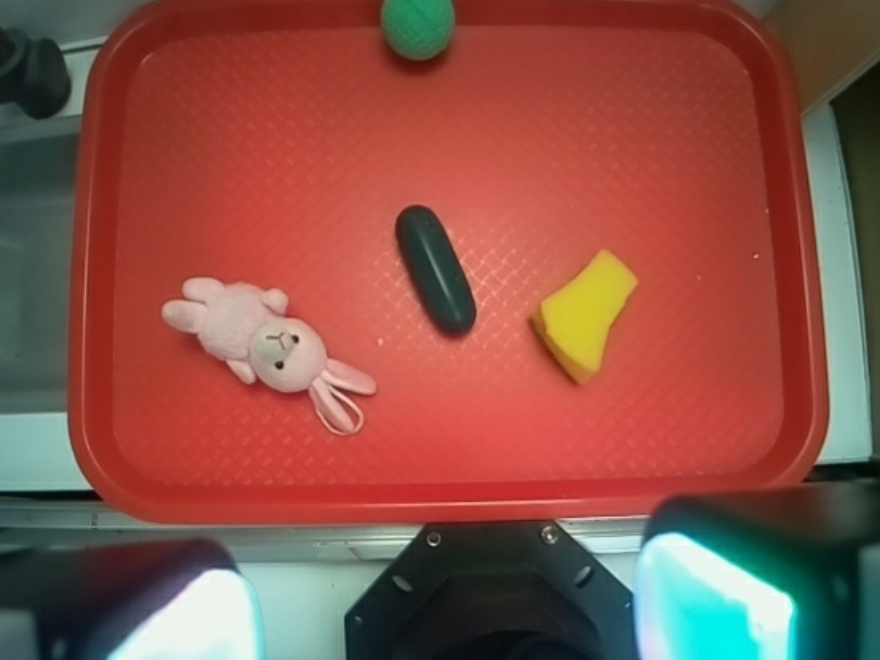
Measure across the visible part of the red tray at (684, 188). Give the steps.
Actual size ≈ 40.7 cm
Edges: (74, 261), (817, 261)
Size in the image = 817 - 74 = 743 px
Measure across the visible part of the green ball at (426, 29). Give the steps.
Actual size ≈ 3.9 cm
Edges: (381, 29), (453, 29)
Size in the image = 453 - 381 = 72 px
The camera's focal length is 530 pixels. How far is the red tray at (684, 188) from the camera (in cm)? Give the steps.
Distance = focal length · actual size / size in the image = 530 · 40.7 / 743 = 29.0 cm
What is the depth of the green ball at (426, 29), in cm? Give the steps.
Distance = focal length · actual size / size in the image = 530 · 3.9 / 72 = 28.7 cm
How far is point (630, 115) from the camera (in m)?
0.298
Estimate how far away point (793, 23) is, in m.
0.282
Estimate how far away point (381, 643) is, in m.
0.261
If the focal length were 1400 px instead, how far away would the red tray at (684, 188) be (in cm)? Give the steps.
Distance = focal length · actual size / size in the image = 1400 · 40.7 / 743 = 76.7 cm
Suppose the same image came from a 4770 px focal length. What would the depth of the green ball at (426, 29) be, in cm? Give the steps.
Distance = focal length · actual size / size in the image = 4770 · 3.9 / 72 = 258.4 cm
